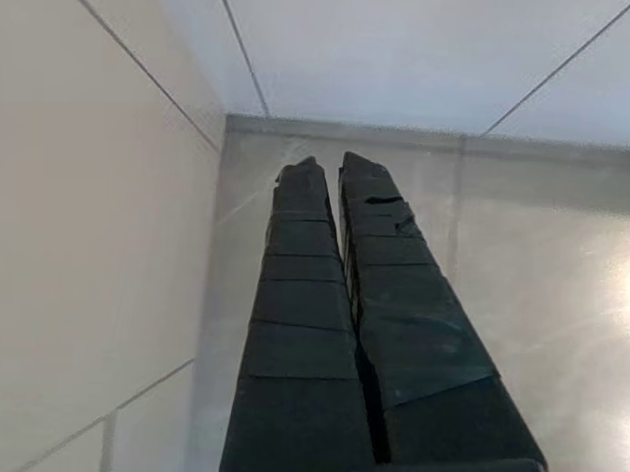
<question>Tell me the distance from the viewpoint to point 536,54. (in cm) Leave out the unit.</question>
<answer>52</answer>
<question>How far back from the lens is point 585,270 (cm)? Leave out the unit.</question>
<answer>92</answer>
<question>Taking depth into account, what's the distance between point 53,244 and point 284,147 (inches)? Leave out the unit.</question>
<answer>22</answer>
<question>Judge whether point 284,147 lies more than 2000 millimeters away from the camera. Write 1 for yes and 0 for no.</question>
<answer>0</answer>
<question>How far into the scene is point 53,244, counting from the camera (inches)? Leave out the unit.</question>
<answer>16</answer>
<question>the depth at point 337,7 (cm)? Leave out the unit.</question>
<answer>48</answer>
